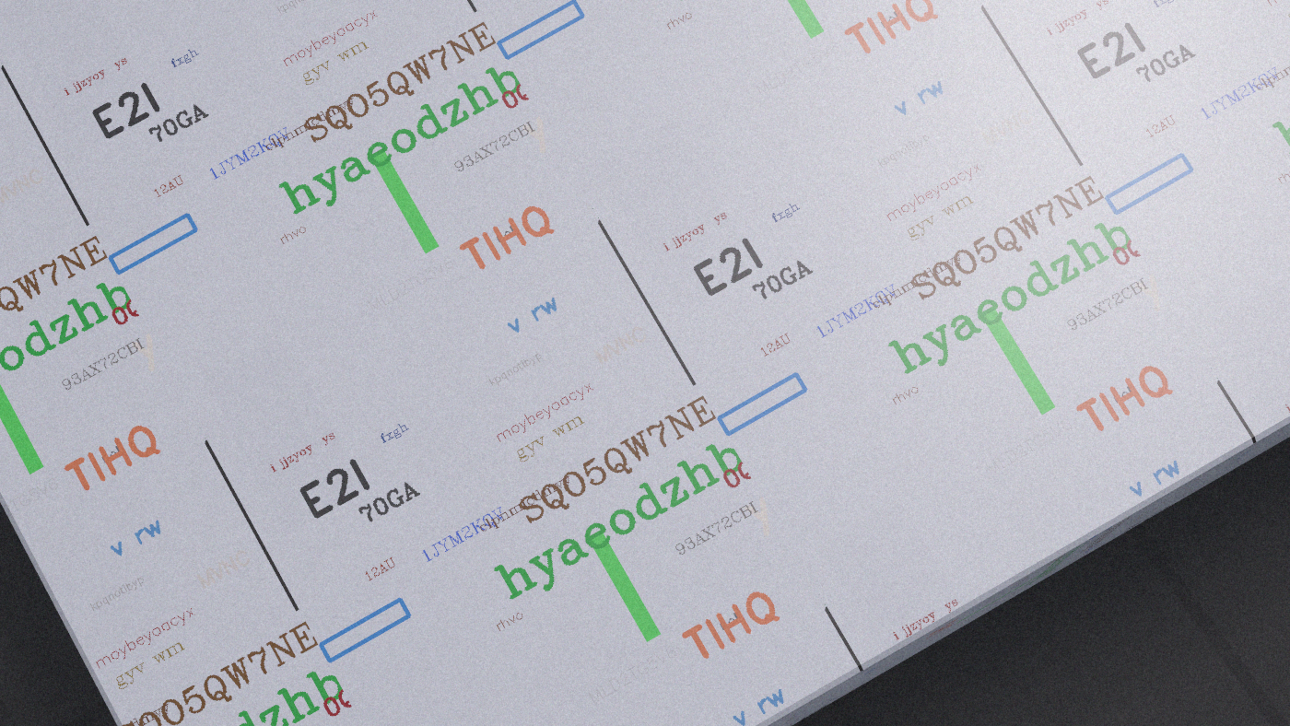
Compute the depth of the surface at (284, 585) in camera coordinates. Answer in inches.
14.2 inches
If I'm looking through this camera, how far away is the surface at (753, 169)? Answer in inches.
14.6 inches
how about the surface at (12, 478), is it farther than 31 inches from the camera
no
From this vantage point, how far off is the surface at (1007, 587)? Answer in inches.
14.3 inches
